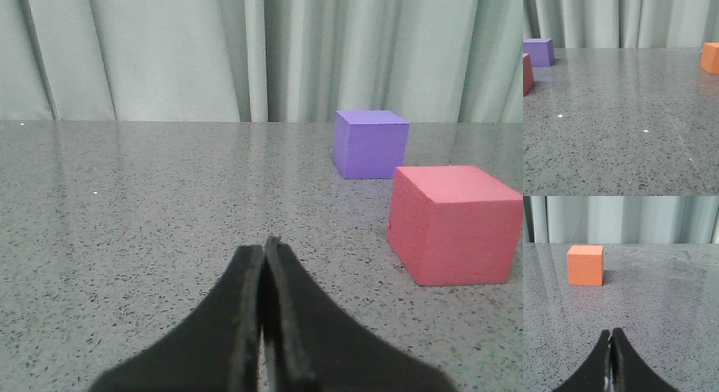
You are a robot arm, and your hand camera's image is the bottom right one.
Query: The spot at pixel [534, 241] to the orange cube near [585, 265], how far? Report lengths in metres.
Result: 0.375 m
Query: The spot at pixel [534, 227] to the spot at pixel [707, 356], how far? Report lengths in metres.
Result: 0.591 m
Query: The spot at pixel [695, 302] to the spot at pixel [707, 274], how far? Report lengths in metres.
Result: 0.135 m
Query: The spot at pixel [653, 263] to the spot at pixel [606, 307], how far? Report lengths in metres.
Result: 0.230 m
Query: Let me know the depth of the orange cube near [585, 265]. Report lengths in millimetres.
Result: 346 mm
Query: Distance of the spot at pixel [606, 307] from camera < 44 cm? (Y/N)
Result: Y
